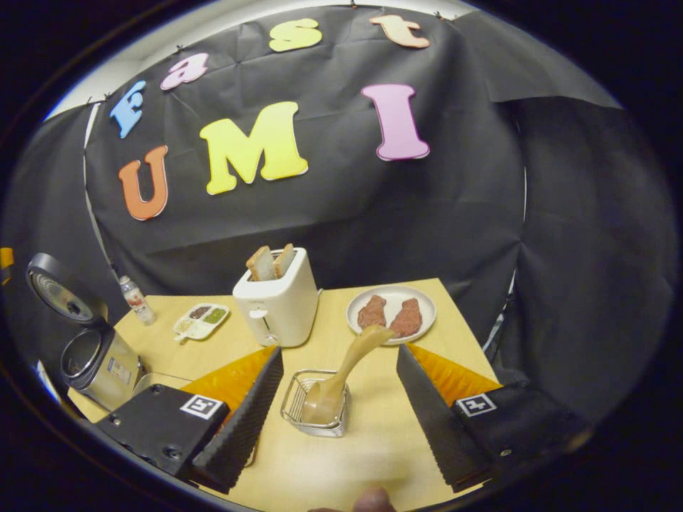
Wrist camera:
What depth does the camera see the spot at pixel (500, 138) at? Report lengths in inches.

22.0 inches

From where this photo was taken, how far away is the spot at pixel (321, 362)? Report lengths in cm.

40.2 centimetres

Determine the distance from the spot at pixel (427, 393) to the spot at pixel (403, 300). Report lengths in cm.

47.2 centimetres

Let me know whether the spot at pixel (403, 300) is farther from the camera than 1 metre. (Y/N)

N

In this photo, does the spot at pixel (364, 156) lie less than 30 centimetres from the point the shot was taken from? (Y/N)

N

